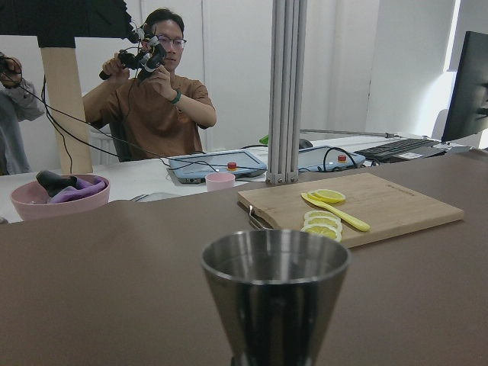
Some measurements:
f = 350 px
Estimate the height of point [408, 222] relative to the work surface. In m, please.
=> 0.017
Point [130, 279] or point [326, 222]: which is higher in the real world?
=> point [326, 222]
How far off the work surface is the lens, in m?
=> 0.258
